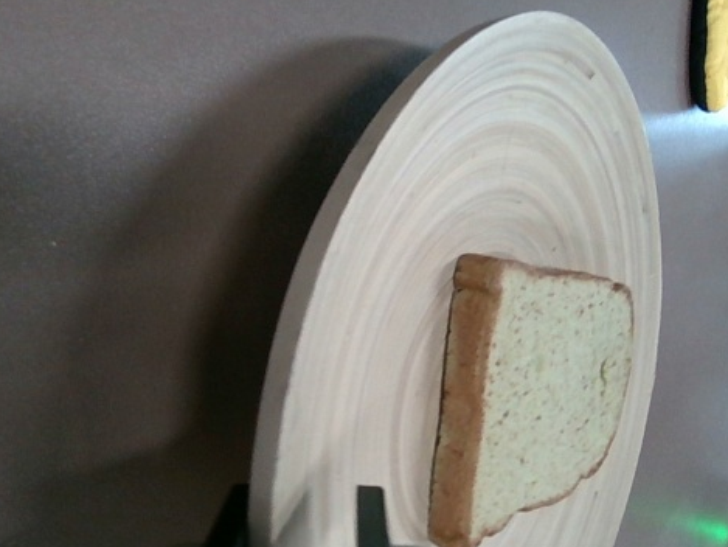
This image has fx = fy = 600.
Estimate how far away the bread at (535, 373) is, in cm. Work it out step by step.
Real size ~ 10.6 cm
Edge pixels: (519, 512), (548, 268)
Size in pixels = sqrt((548 - 519)**2 + (512 - 268)**2) = 246 px
Depth = focal length * real size / size in pixels = 600 * 10.6 / 246 = 25.9 cm
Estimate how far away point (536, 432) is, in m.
0.262
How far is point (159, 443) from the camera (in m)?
0.164
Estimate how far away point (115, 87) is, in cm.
14.3
